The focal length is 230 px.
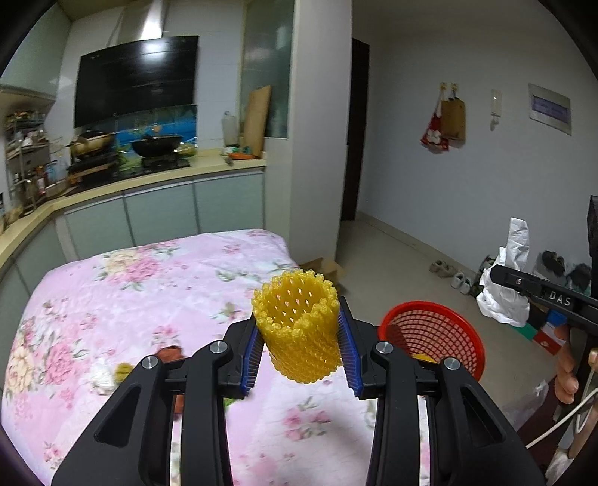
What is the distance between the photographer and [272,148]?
106.0 cm

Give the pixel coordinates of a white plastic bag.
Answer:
(503, 306)

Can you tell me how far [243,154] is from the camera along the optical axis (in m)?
1.16

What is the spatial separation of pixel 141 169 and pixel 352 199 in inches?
81.92

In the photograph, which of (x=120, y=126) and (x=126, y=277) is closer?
(x=126, y=277)

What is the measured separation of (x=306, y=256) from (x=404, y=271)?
90.0cm

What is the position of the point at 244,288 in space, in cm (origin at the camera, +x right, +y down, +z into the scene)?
(-9.3, 6.8, 38.3)

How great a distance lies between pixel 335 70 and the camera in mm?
820

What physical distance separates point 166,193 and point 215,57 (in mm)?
1083

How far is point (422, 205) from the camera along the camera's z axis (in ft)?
6.09

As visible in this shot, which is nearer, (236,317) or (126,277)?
(236,317)

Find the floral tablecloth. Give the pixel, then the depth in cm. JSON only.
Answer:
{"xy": [150, 292], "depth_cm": 34.8}

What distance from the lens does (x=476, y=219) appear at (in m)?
1.43

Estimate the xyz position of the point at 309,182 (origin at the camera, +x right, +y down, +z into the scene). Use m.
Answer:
(0.049, -0.306, 1.039)

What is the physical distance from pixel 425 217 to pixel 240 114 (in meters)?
1.77

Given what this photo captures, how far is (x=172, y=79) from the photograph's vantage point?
3.231 ft

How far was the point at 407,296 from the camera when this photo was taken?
4.610ft

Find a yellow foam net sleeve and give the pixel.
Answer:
[297,325]

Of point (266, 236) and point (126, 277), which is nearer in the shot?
point (126, 277)

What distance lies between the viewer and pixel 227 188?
1.11 metres

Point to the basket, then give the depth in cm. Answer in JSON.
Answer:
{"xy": [437, 337], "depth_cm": 38.3}
